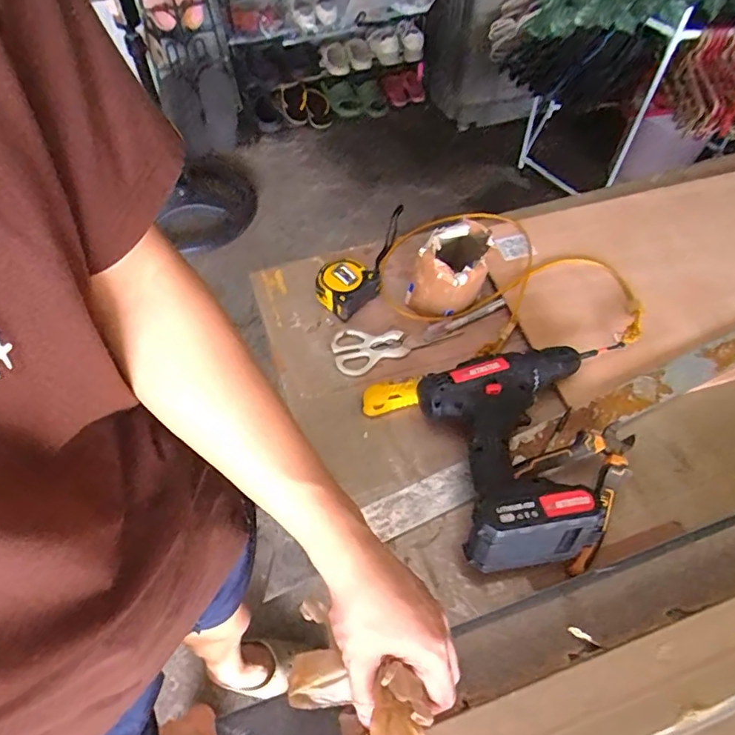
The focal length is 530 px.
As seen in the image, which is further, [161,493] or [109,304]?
[161,493]

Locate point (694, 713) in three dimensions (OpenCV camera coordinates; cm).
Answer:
(23.6, 25.0, 38.9)

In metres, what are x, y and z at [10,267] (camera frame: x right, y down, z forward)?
(-0.151, -0.042, 0.221)

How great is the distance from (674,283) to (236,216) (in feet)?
5.40

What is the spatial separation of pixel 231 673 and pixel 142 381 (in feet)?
2.98

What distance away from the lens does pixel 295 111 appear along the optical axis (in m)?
2.09

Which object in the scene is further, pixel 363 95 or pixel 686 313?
pixel 363 95

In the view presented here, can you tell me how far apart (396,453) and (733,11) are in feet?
4.39

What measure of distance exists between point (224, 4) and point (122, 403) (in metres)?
1.98

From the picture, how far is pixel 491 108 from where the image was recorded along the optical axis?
216.3 cm

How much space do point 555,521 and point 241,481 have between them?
0.24 metres

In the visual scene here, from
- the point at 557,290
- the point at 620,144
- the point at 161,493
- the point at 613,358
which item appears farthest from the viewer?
the point at 620,144

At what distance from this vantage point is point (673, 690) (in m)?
0.40

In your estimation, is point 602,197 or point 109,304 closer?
point 109,304

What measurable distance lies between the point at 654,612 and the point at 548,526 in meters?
0.12

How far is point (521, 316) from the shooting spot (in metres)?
0.64

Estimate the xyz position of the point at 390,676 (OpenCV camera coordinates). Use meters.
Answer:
(0.015, 0.209, 0.361)

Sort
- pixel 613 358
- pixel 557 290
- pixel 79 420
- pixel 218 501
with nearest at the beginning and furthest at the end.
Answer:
pixel 79 420 < pixel 218 501 < pixel 613 358 < pixel 557 290

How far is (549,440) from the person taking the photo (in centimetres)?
54.8

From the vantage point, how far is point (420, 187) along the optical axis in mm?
2097

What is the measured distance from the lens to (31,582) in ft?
0.92

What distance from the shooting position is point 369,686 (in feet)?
1.20

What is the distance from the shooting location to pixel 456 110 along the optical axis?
2302 millimetres
